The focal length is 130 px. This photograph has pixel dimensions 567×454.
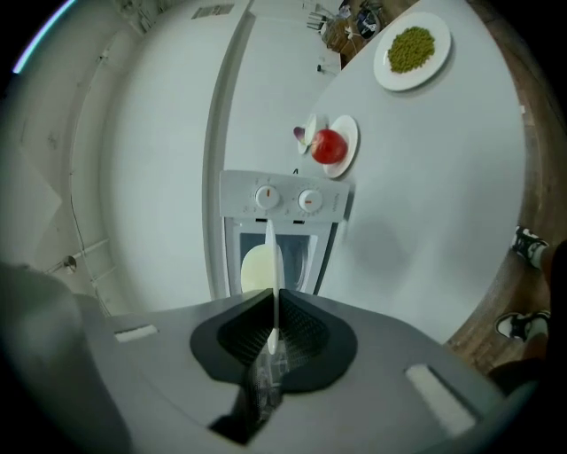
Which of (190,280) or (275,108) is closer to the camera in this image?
(275,108)

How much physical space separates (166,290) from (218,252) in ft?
3.025

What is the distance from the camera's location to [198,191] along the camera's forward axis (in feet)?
3.589

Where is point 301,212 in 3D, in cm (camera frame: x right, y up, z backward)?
(3.6, 2.4, -24.5)

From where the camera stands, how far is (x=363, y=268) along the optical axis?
0.214 metres

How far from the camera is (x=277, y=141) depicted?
1213 mm

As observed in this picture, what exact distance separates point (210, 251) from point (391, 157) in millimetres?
1636

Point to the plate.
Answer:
(268,252)

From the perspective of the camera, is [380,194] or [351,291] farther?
[351,291]

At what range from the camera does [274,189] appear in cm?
20.9

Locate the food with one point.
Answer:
(252, 270)

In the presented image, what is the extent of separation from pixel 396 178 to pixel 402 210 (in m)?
0.048

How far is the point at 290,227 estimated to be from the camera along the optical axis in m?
0.285

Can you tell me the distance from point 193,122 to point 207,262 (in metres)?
1.411

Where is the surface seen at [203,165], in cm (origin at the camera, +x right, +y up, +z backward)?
(-70.5, 53.7, -104.2)

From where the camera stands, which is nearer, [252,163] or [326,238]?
[326,238]

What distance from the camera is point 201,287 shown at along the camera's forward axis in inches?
53.59

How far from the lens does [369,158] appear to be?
0.202 meters

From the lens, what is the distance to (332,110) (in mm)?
312
